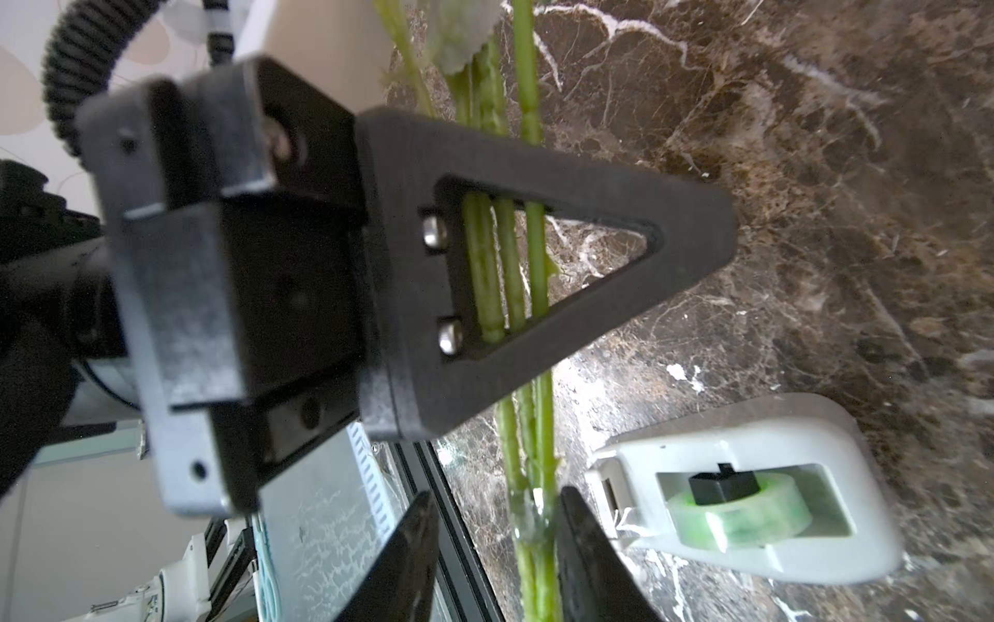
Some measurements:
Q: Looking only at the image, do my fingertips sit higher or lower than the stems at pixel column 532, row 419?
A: lower
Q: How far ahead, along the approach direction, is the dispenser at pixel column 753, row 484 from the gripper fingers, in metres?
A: 0.032
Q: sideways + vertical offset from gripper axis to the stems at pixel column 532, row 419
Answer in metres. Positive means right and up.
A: 0.009, 0.022
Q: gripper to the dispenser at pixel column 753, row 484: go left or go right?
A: right
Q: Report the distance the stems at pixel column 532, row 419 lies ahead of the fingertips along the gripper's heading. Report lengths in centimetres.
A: 0.8
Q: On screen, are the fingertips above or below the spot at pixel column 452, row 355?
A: below
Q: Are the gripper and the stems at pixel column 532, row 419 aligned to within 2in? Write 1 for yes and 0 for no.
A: 1
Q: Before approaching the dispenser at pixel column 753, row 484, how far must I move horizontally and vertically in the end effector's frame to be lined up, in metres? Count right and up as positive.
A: 0.101, -0.031
